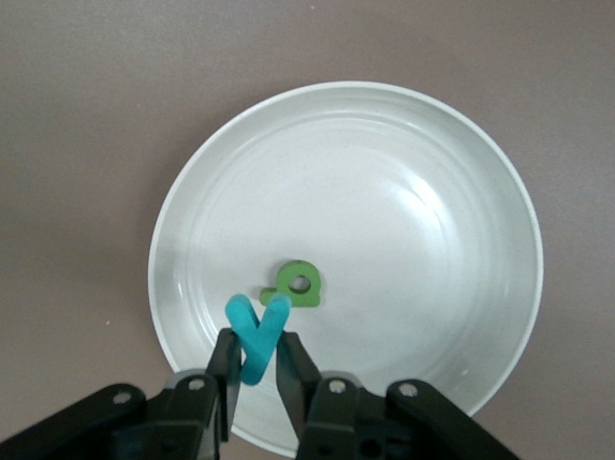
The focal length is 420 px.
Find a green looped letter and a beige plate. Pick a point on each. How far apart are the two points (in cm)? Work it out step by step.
Green looped letter: pixel (294, 285), depth ≈ 22.9 cm
Beige plate: pixel (409, 213), depth ≈ 22.6 cm
Gap in the image plane ≈ 7.4 cm
Depth gap = 22.9 - 22.6 = 0.3 cm
Distance = √(gap in the image plane² + depth gap²) = √(7.4² + 0.3²) = 7.4 cm
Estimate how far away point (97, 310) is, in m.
0.23
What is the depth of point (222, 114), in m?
0.22
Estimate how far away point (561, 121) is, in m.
0.23
